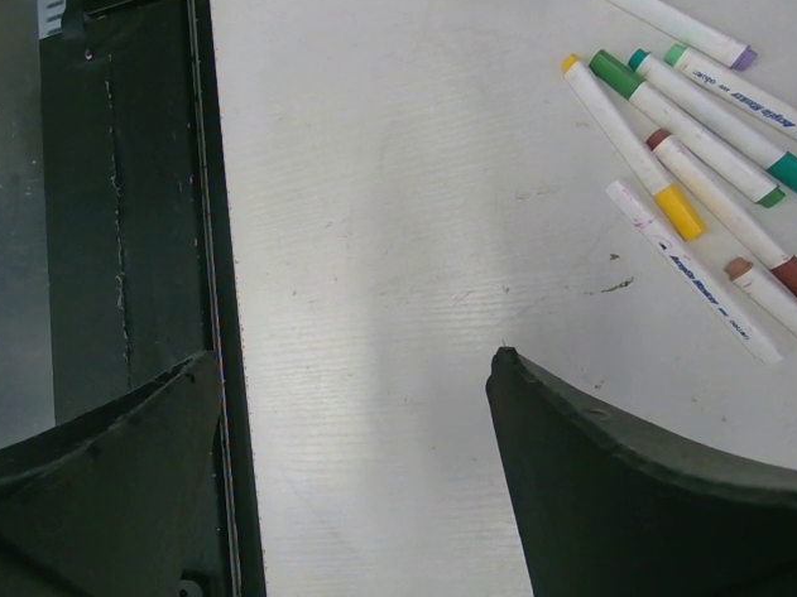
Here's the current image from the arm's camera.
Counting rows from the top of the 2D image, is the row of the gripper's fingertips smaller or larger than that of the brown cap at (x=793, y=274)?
larger

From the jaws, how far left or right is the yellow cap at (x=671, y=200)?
16.8 cm right

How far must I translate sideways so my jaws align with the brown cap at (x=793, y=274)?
22.0 cm right

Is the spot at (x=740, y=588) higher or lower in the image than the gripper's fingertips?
lower

